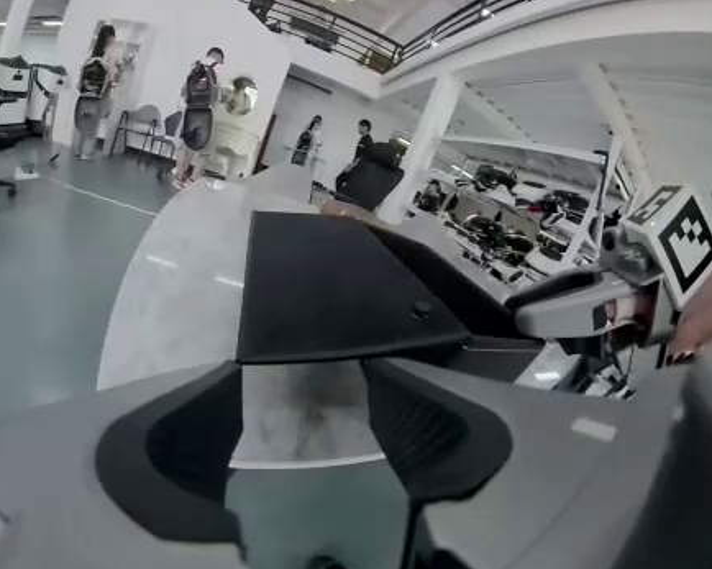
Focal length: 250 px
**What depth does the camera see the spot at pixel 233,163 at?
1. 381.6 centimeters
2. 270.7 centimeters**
2.

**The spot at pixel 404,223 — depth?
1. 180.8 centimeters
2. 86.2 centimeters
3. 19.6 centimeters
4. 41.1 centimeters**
1.

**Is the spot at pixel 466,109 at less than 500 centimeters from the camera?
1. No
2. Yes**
2.

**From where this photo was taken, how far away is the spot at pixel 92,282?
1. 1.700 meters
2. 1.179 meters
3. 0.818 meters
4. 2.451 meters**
3.

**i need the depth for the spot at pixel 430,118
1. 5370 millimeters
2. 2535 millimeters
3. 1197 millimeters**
2.

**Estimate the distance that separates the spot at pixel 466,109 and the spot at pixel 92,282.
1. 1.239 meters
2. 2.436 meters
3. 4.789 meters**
3.

